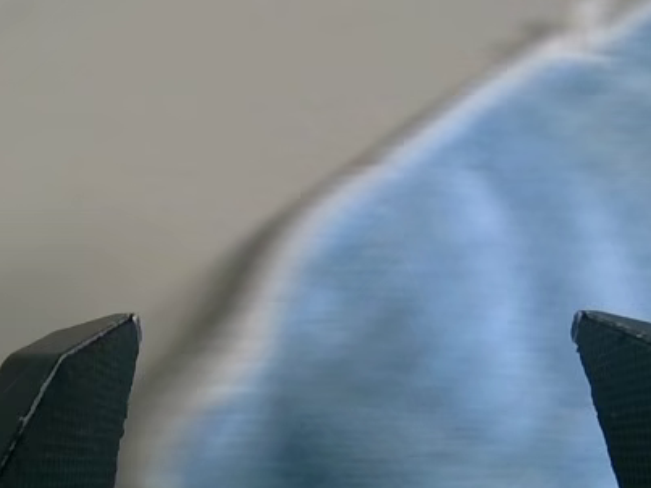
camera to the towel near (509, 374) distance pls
16.4 cm

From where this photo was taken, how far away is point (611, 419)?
9.4 cm

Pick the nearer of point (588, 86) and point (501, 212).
Point (501, 212)

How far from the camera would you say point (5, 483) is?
5.9 cm

